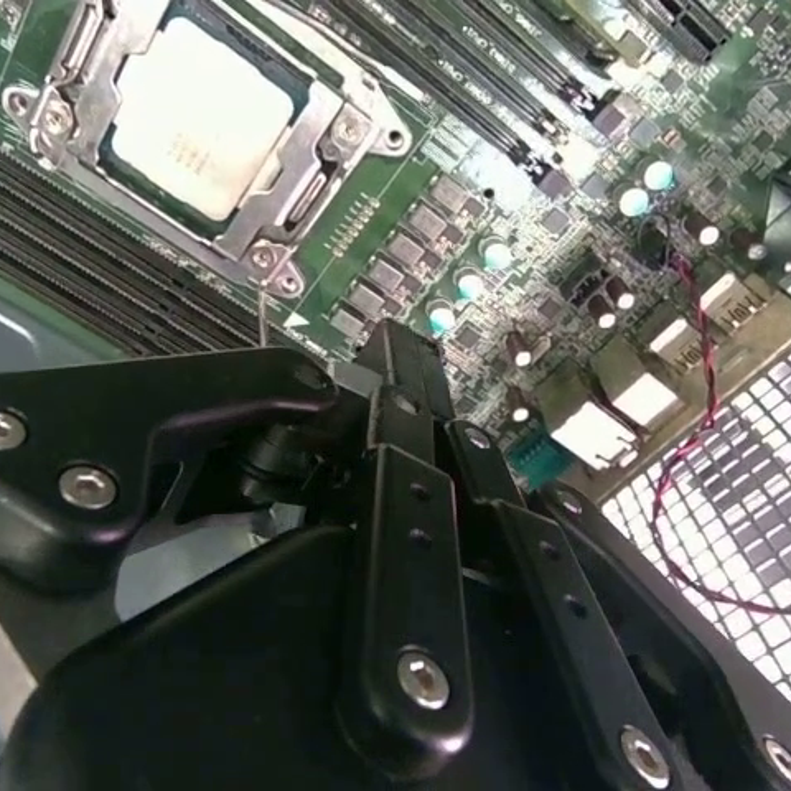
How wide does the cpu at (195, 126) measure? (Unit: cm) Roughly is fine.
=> Approximately 4 centimeters
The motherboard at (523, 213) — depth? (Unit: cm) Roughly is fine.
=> Approximately 20 centimeters
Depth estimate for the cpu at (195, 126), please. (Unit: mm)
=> Approximately 184 millimeters
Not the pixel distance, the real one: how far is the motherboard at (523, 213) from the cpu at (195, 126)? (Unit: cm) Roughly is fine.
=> Approximately 10 centimeters
